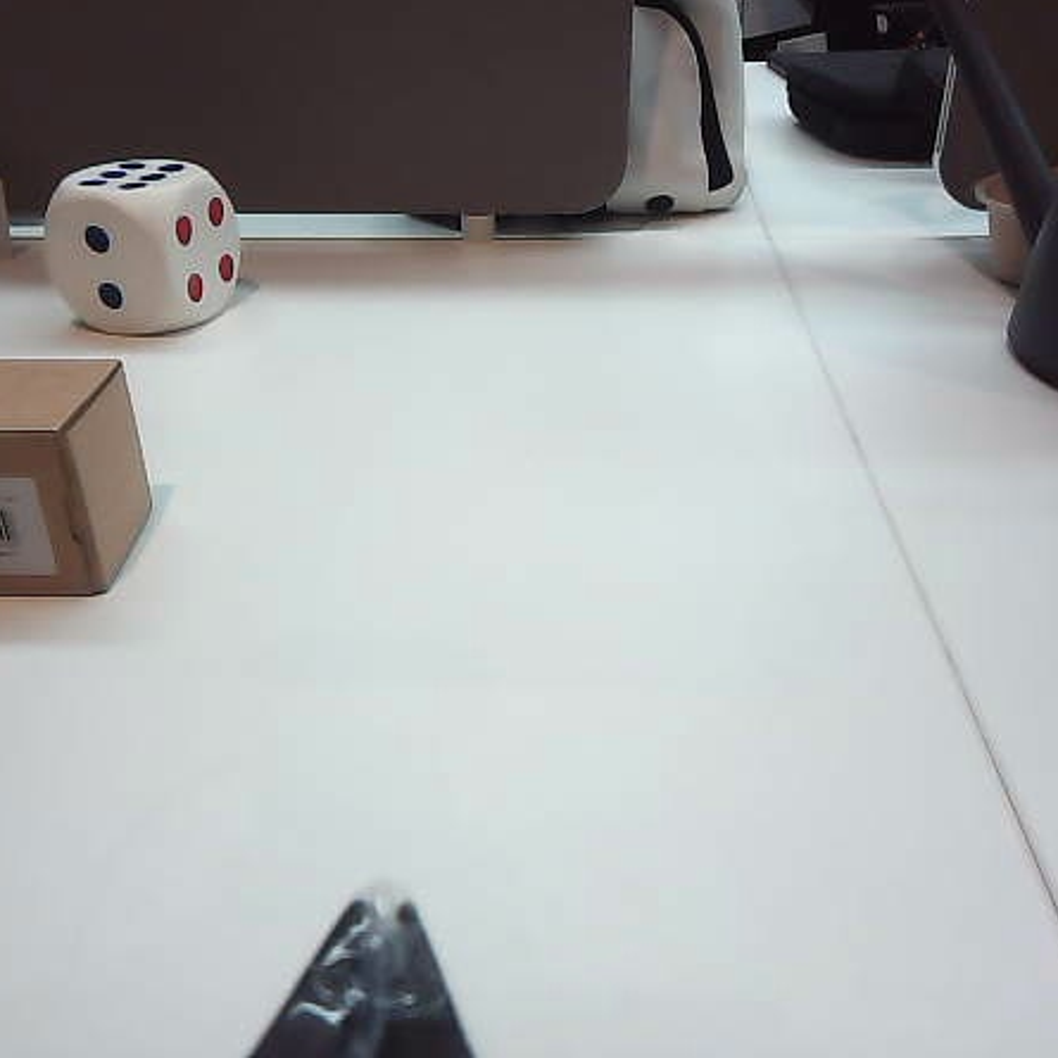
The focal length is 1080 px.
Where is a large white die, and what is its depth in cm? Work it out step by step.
Pixel: (143, 231)
Edge pixels: (46, 246), (238, 246)
Span in the image = 238 - 46 = 192 px
Real span ≈ 10.6 cm
Distance from the camera = focal length · real span / span in the image = 1080 · 10.6 / 192 = 59.6 cm
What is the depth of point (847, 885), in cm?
27.6
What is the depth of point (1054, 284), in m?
0.526
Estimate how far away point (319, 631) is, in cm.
37.5
